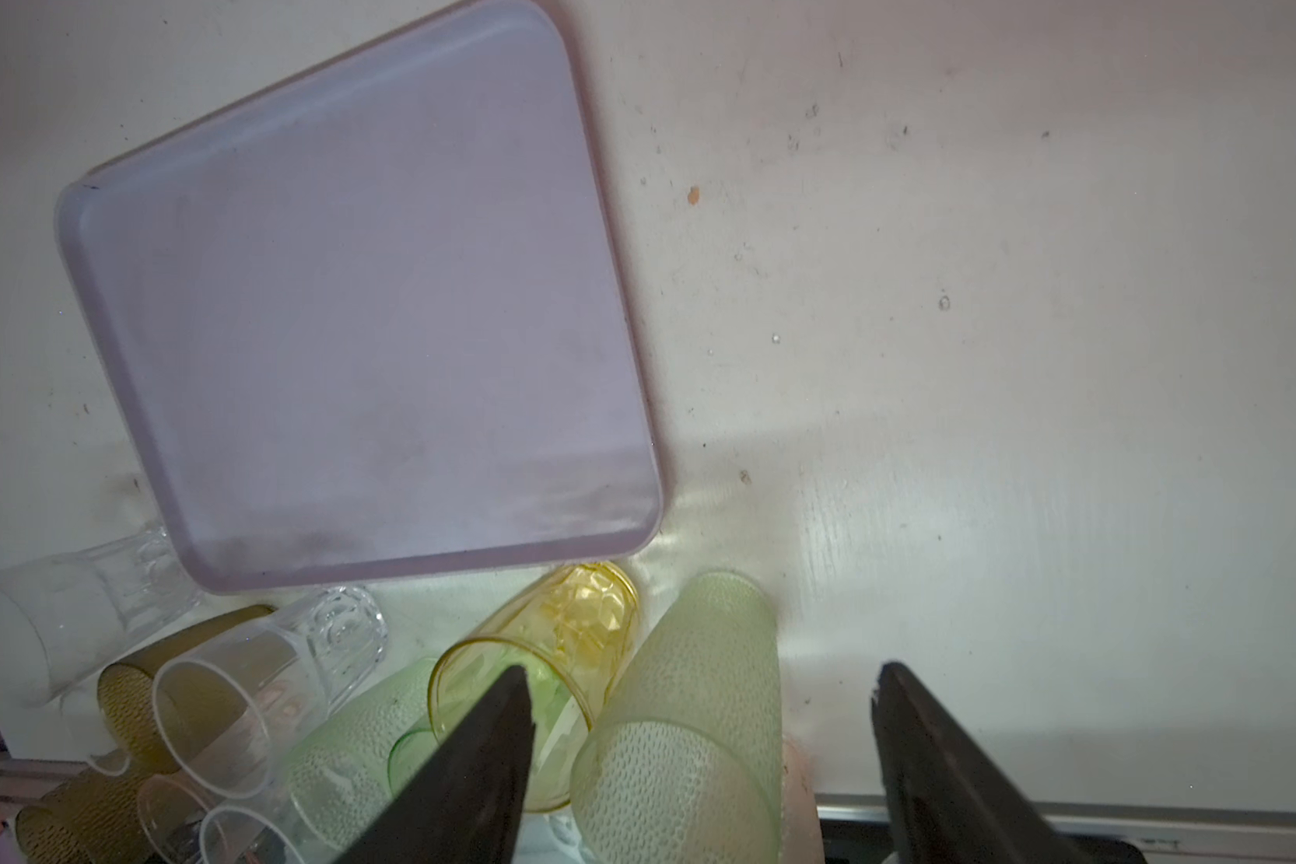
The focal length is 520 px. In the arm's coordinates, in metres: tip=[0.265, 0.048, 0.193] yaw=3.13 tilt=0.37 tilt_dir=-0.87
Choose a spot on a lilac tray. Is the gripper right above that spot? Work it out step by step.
Lilac tray: at (344, 269)
Going straight down, the gripper lands at: (777, 433)
Gap right in the image ≈ -0.251 m
Gap up in the image ≈ 0.080 m
Image right, in the arm's axes = (cos(yaw), sin(yaw)) = (cos(3.13), sin(3.13)) = (-1.000, 0.012)
Image up, in the arm's axes = (-sin(yaw), cos(yaw)) = (-0.012, -1.000)
Move = gap right × image right + gap up × image up = -0.251 × (-1.000, 0.012) + 0.080 × (-0.012, -1.000) = (0.250, -0.083) m
New position = tip + move = (0.265, 0.048) + (0.250, -0.083) = (0.515, -0.035) m
Distance to move = √(0.250² + (-0.083)²) = 0.263 m
Lined up (within 0.02 m)? 0.263 ≥ 0.02, so no
